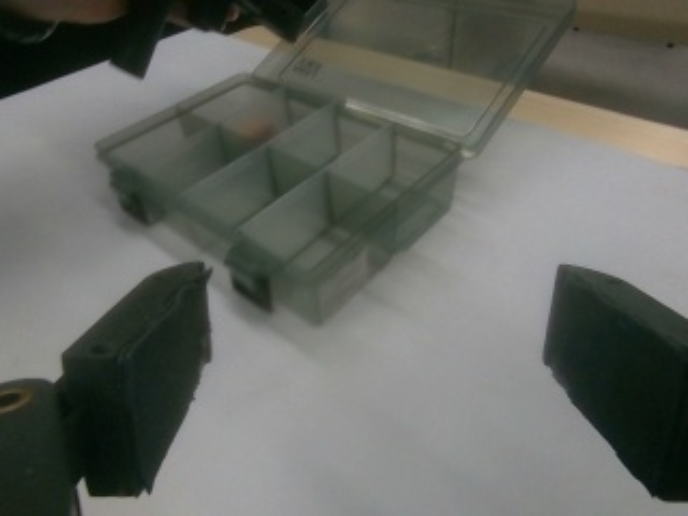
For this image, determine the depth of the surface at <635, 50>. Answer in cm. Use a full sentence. Looking through the camera, the surface at <635, 50> is about 209.5 centimeters away.
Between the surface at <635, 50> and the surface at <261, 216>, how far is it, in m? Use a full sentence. distance from the surface at <261, 216> to the surface at <635, 50> is roughly 2.469 meters
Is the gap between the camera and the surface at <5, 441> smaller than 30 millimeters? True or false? False
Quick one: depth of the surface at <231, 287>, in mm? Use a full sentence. From where the picture was taken, the surface at <231, 287> is about 255 millimeters away.
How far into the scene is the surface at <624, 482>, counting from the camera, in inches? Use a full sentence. In this image, the depth of the surface at <624, 482> is roughly 6.8 inches.
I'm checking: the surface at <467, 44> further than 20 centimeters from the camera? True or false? True
